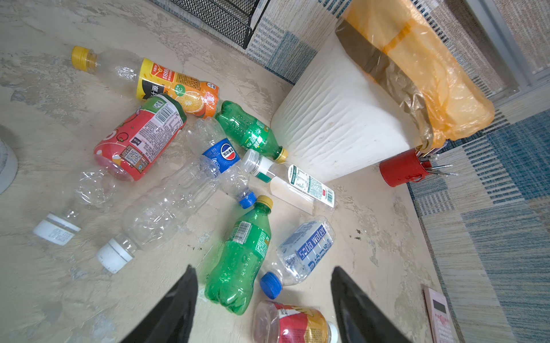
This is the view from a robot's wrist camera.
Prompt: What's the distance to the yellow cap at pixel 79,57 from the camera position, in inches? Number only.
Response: 11

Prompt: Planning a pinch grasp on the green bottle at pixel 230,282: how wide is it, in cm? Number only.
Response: 6

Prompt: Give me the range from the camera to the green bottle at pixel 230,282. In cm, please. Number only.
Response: 24

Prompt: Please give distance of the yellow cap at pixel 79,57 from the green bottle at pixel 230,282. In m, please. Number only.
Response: 0.35

